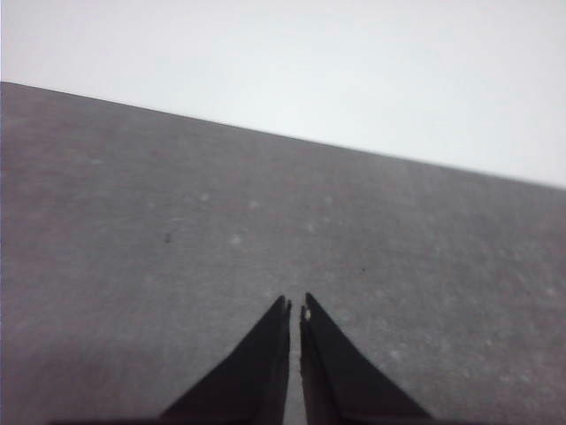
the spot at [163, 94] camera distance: 65.8 centimetres
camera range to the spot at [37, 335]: 35.0 centimetres
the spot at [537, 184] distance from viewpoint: 80.4 centimetres
